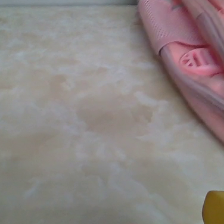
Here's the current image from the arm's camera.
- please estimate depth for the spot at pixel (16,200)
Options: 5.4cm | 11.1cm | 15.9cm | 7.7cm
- 15.9cm
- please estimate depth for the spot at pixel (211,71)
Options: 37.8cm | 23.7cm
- 23.7cm
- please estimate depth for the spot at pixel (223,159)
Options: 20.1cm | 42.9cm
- 20.1cm
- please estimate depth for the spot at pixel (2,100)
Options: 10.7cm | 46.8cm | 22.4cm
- 22.4cm
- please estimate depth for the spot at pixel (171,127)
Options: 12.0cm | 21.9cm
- 21.9cm
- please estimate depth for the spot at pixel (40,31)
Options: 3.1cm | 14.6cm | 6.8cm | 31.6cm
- 31.6cm
